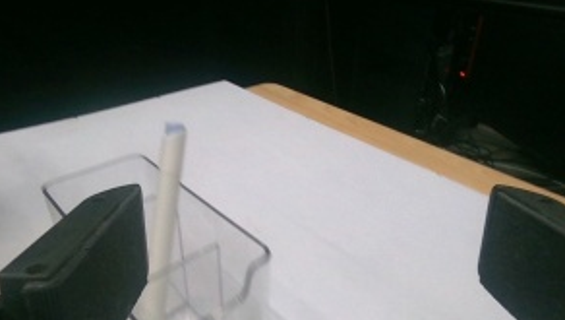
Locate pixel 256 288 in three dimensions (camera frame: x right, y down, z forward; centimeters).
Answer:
(-1.2, 5.7, 18.5)

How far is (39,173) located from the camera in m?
0.43

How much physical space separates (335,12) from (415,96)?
0.47 metres

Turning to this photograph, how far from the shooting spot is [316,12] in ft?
5.50

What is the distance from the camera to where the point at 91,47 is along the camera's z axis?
1152mm

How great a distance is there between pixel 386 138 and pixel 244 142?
199mm

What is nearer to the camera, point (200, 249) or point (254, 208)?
point (200, 249)

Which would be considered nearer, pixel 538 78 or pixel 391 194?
pixel 391 194

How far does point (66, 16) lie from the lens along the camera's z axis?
1.08 metres

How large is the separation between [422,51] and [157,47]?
1.03 metres

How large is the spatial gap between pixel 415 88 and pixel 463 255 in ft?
5.03

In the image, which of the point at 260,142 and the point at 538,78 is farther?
the point at 538,78

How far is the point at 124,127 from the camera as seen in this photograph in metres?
0.55

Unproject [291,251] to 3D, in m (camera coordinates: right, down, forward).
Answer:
(0.007, 0.075, 0.342)

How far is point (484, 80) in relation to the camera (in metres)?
2.11

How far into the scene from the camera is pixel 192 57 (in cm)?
138.9

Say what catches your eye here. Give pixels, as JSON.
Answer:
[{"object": "holder", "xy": [177, 305]}]

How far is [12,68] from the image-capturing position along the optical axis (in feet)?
3.38
